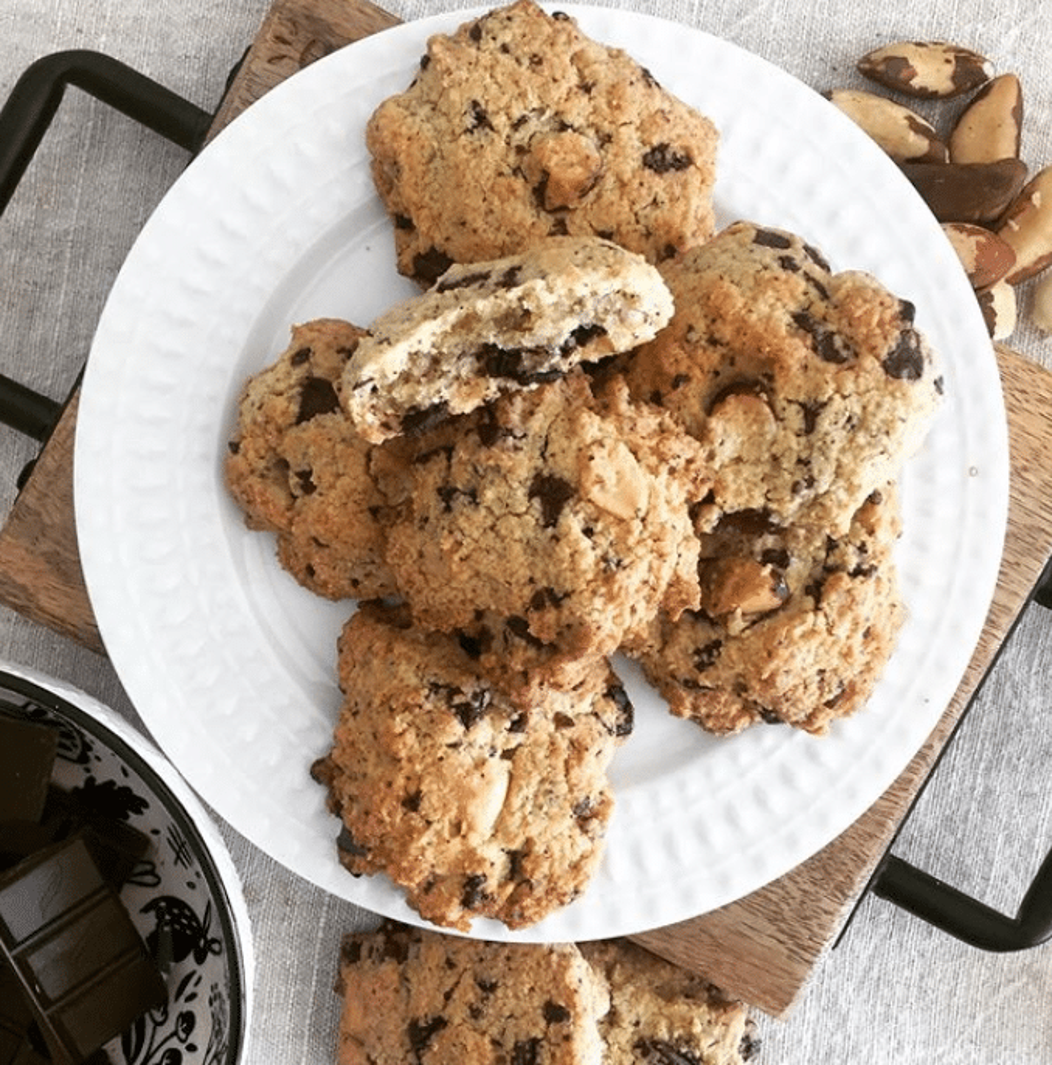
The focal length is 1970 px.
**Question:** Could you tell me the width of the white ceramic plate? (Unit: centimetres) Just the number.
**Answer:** 23.0

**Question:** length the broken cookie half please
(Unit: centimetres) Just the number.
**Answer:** 7.2

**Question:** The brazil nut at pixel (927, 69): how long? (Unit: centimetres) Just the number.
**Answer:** 3.6

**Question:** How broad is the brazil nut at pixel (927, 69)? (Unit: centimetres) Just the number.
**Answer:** 1.5

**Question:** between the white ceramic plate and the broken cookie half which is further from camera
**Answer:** white ceramic plate

